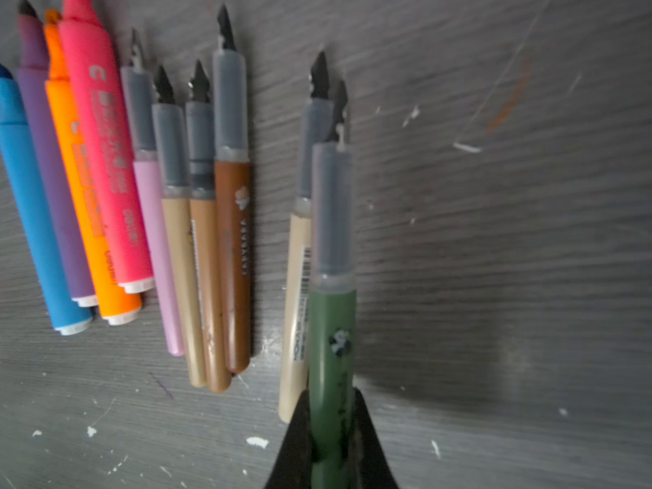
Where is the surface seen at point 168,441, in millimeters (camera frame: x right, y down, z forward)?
(-89, 104, 155)

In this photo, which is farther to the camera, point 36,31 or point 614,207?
point 36,31

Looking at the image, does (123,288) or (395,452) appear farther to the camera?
(123,288)

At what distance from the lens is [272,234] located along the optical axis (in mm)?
105

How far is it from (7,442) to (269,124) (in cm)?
35.1

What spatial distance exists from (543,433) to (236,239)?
0.118 m

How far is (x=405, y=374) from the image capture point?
0.097m

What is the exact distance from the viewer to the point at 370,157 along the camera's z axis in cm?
8.7

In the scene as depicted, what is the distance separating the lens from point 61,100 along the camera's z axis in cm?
10.9

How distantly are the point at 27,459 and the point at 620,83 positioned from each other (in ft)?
1.351

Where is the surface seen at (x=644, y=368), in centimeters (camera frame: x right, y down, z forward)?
(8.7, 3.2, 7.3)

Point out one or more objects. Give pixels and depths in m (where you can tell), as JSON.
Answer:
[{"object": "cream pen", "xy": [294, 275], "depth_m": 0.093}, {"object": "green pen", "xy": [331, 254]}]

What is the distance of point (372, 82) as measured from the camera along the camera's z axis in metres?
0.082

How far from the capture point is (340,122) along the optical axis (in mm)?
82

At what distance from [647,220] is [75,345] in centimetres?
26.0

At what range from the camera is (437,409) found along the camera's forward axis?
0.096 m

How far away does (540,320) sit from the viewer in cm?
7.9

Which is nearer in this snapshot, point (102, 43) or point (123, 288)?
point (102, 43)
